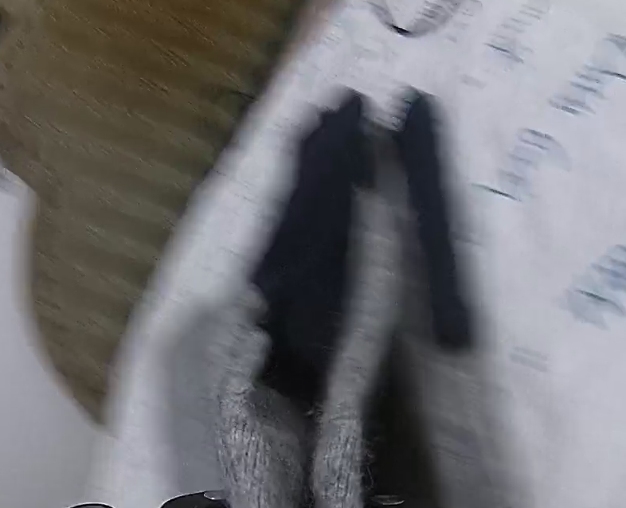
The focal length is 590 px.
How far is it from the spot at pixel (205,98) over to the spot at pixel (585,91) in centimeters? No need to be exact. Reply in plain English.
Straight line: 105cm.

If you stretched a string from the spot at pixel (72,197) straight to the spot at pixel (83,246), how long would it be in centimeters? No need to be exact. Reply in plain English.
About 10cm.

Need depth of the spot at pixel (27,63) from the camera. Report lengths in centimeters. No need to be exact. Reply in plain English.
Its depth is about 103cm.

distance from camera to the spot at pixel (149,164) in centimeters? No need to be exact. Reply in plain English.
110cm or so.

